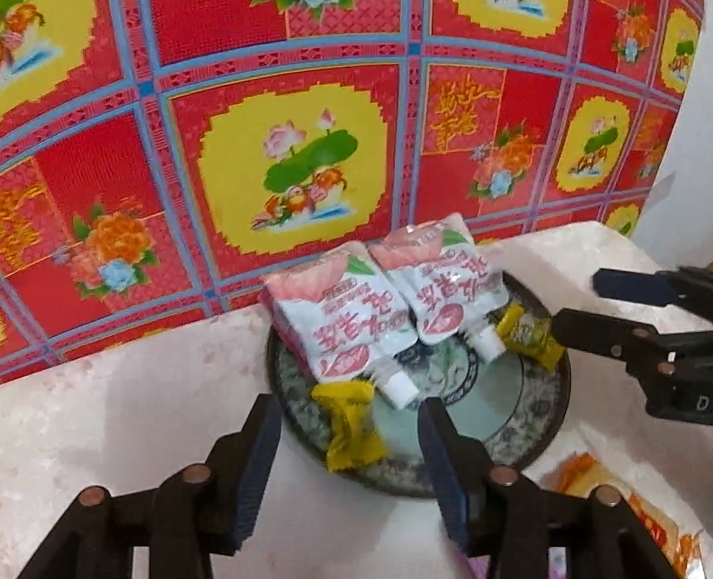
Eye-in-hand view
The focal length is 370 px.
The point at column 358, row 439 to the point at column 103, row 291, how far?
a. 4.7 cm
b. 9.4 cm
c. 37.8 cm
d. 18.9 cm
d. 18.9 cm
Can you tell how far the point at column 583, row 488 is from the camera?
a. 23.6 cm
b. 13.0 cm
b. 13.0 cm
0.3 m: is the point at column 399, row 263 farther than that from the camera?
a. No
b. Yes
a. No
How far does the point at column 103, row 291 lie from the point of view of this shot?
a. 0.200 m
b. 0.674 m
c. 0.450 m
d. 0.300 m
a. 0.200 m
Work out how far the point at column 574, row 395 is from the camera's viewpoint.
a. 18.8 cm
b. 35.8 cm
a. 18.8 cm
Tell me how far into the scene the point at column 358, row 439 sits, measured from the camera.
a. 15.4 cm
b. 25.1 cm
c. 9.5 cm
a. 15.4 cm
